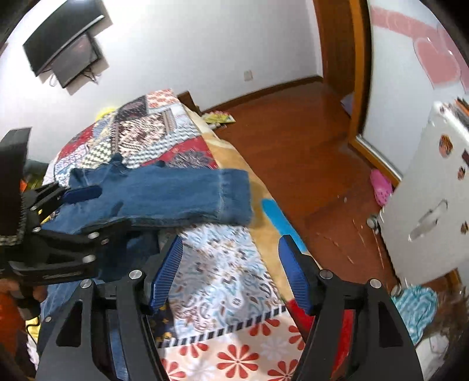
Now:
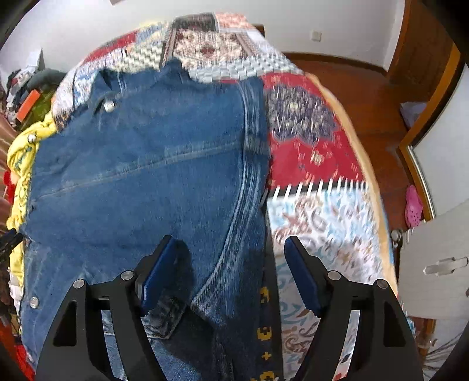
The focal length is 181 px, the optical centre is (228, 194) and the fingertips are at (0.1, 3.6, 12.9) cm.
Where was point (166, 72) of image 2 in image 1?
[110, 168]
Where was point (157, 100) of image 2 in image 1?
[109, 190]
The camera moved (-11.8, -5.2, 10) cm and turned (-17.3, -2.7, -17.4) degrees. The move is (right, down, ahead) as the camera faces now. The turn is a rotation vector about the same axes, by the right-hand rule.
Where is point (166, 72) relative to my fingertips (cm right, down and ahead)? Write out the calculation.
In image 1: (110, 168)
Lens distortion: too large to triangulate
Estimated depth ≈ 22.2 cm
Right of the camera ≈ -9.6 cm
Down from the camera ≈ -18.9 cm
Offset = (right, down, depth) − fingertips = (-9.6, -18.9, 22.2) − (0.1, 3.6, 12.9) = (-9.7, -22.5, 9.3) cm
Would closing now pinch that exact spot? no
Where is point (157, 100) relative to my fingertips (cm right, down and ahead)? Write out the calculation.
In image 1: (109, 190)
Lens distortion: too large to triangulate
Estimated depth ≈ 21.1 cm
Right of the camera ≈ -9.7 cm
Down from the camera ≈ -12.9 cm
Offset = (right, down, depth) − fingertips = (-9.7, -12.9, 21.1) − (0.1, 3.6, 12.9) = (-9.8, -16.5, 8.2) cm
Would closing now pinch that exact spot? no
